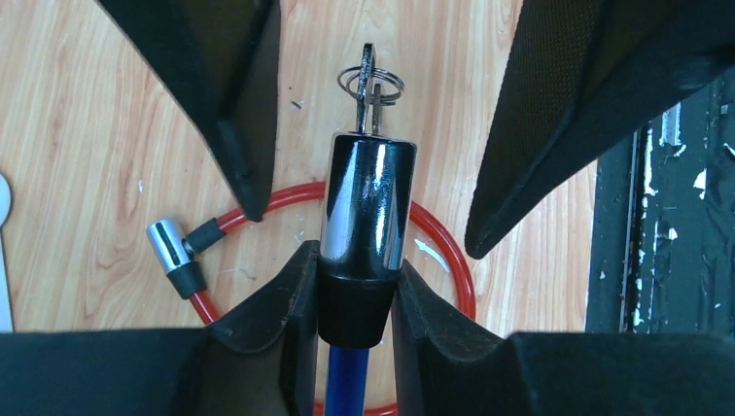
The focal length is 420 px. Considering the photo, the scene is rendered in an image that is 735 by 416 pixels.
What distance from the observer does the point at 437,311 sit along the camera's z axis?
9.4cm

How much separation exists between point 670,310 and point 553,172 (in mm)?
272

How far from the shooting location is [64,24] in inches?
14.67

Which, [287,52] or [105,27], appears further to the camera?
[105,27]

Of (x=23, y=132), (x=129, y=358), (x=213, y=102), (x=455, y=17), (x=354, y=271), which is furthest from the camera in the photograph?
(x=23, y=132)

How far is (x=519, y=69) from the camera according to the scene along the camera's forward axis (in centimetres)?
10.4

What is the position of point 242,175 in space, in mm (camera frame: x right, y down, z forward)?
(-31, -8, 102)

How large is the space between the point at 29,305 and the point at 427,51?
38.1cm

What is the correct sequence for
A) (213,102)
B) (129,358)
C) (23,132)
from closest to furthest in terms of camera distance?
(129,358) → (213,102) → (23,132)

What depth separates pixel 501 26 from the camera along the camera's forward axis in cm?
32.7

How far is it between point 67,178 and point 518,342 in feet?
1.351

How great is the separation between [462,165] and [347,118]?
0.315 feet

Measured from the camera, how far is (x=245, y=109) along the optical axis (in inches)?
3.63

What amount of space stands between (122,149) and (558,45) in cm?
35.9

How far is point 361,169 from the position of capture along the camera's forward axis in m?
0.105

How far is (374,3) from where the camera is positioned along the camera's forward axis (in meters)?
0.343

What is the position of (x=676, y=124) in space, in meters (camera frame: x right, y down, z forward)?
(0.223, -0.060, 0.302)

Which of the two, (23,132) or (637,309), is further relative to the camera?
(23,132)

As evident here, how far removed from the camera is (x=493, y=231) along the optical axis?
10.9 centimetres

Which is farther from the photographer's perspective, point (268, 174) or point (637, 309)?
point (637, 309)

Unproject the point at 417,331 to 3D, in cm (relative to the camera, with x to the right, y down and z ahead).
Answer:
(1.0, 2.5, 8.4)

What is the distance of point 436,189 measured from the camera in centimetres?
31.4

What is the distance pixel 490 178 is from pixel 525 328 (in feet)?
0.710
